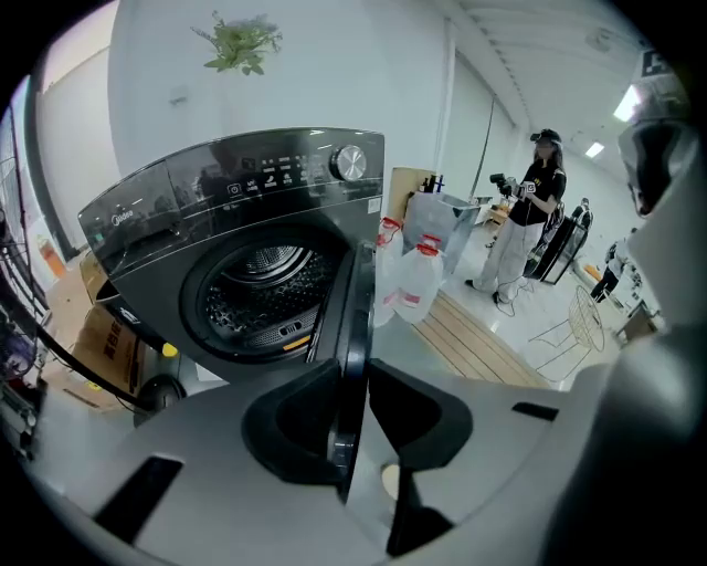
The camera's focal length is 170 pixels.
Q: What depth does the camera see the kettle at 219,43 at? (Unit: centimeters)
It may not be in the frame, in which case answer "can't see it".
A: can't see it
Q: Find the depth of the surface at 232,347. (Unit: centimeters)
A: 40.2
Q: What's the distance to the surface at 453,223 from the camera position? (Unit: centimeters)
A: 112.6
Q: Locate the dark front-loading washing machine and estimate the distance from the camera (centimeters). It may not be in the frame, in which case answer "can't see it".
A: 255,211, 22.6cm
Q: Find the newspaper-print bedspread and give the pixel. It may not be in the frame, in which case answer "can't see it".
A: can't see it
